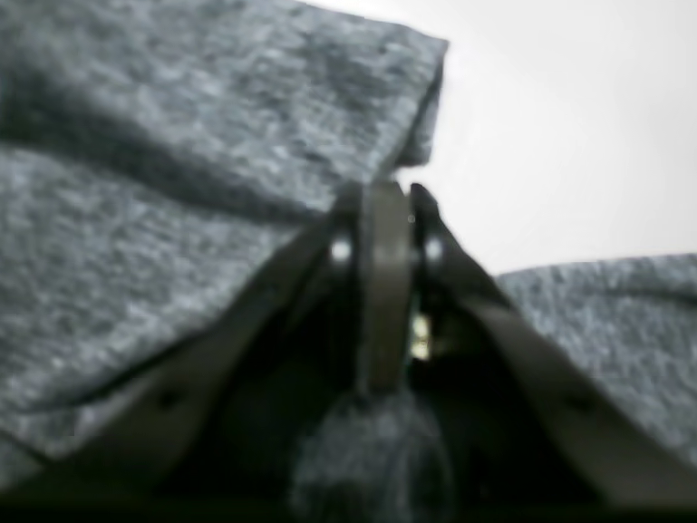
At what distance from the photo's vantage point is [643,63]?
147mm

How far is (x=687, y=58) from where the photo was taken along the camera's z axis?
0.477 feet

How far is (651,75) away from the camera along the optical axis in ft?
0.48

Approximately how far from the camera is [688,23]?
0.476 feet

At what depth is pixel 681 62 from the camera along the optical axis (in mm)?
146
